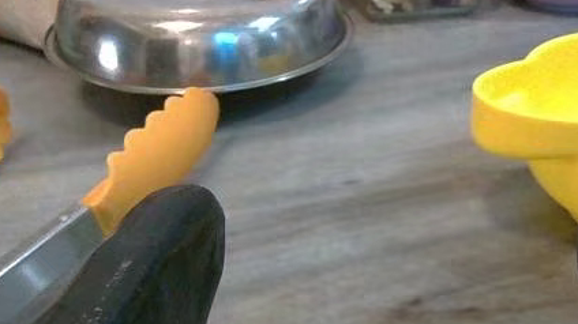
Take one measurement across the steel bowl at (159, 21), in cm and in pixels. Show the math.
True span ≈ 16.1 cm
Endpoints: (56, 21), (348, 21)
Apparent span = 348 − 56 = 292 px
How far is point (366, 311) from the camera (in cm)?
17.9
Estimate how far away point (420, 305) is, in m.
0.181
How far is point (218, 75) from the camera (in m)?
0.273
